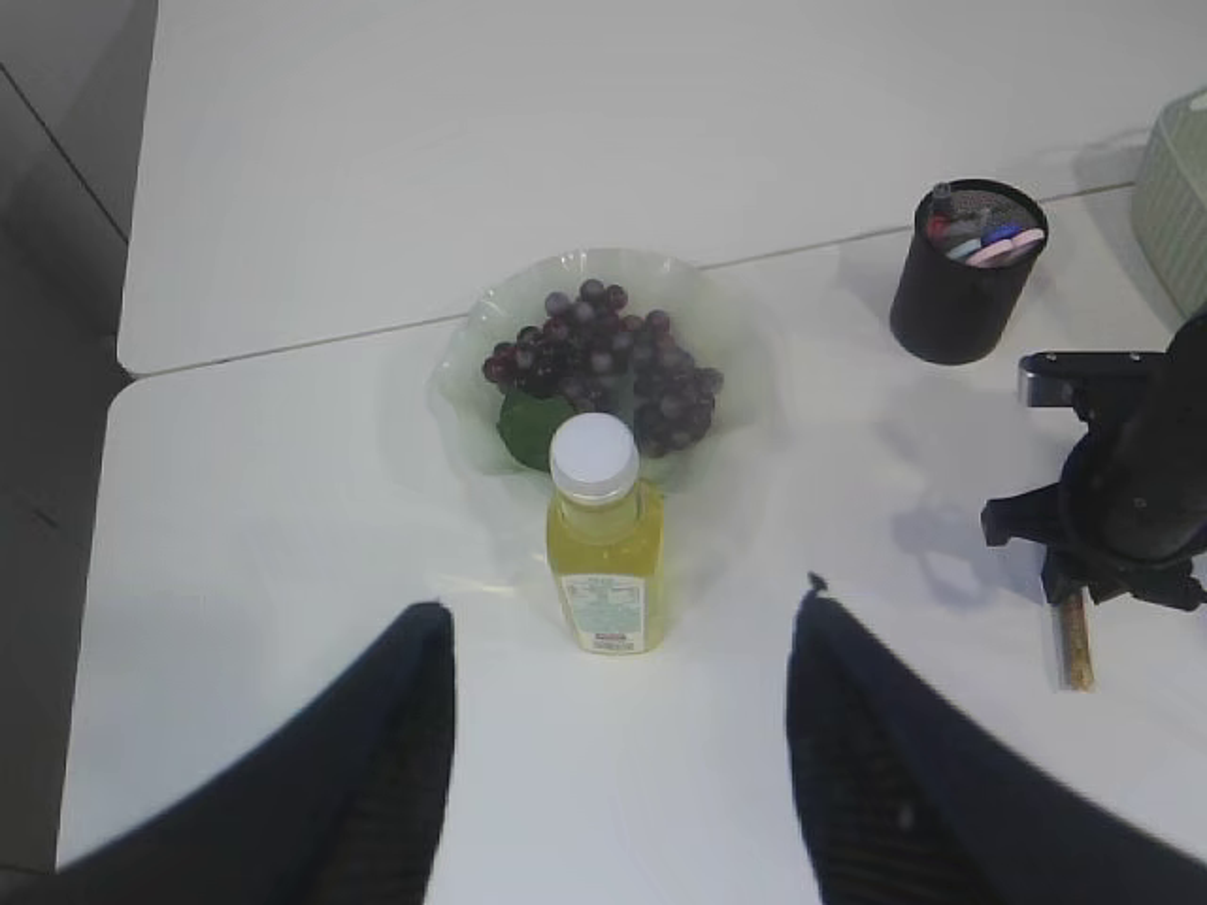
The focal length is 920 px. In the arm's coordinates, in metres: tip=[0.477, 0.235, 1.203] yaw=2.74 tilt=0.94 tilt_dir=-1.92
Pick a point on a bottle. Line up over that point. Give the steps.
Bottle: pixel (604, 549)
Going straight down, the gripper lands: below the picture
Gap right in the picture ≈ -0.023 m
Gap up in the picture ≈ 0.156 m
Picture right, in the arm's axes = (cos(yaw), sin(yaw)) = (cos(2.74), sin(2.74)) = (-0.920, 0.391)
Picture up, in the arm's axes = (-sin(yaw), cos(yaw)) = (-0.391, -0.920)
Move = gap right * picture right + gap up * picture up = -0.023 * (-0.920, 0.391) + 0.156 * (-0.391, -0.920) = (-0.040, -0.153) m
Target = tip + move = (0.477, 0.235) + (-0.040, -0.153) = (0.437, 0.082) m
Distance to move = sqrt((-0.040)^2 + (-0.153)^2) = 0.158 m
Lined up before moving (within 0.02 m)? 0.158 >= 0.02, so no
